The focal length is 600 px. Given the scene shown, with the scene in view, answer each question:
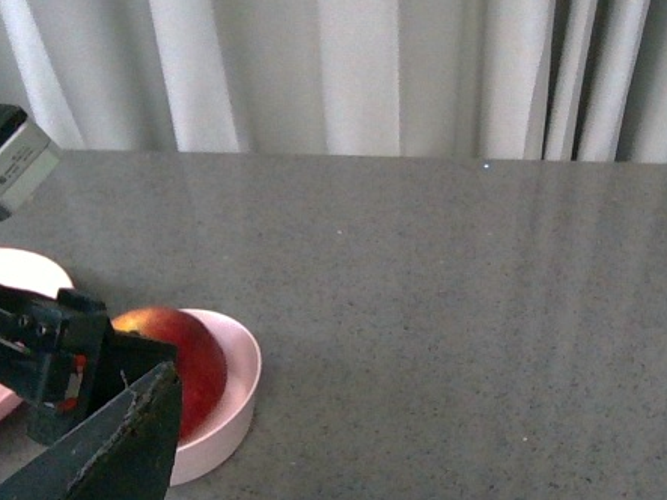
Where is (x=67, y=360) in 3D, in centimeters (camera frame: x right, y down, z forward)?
(-11.2, 4.7, 26.1)

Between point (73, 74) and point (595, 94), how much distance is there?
602mm

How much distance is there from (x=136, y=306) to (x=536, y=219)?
1.276 ft

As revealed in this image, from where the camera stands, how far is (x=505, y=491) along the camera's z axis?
341 millimetres

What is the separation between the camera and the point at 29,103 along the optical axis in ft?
2.56

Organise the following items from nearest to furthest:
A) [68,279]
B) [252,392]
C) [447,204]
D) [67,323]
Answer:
1. [67,323]
2. [252,392]
3. [68,279]
4. [447,204]

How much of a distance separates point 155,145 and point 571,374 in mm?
613

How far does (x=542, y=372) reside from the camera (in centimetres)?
41.6

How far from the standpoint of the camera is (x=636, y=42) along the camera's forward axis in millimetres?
585

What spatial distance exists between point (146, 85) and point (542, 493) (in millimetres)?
654

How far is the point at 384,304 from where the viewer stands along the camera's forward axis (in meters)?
0.49

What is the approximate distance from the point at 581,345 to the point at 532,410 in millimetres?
81

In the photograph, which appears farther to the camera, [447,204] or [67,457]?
[447,204]

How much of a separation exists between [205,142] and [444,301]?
413 millimetres

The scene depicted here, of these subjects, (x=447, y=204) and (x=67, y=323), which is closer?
(x=67, y=323)

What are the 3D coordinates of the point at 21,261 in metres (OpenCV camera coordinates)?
(-0.266, 0.010, 0.533)

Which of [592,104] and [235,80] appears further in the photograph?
[235,80]

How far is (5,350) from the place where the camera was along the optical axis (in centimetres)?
25.6

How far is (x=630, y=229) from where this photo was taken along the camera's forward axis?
57.0 cm

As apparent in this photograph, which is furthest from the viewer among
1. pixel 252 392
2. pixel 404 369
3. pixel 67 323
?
pixel 404 369

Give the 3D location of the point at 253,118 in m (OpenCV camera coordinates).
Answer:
(-0.098, -0.165, 0.757)

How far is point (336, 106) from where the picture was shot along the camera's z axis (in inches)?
28.02

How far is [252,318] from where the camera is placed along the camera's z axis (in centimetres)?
48.6
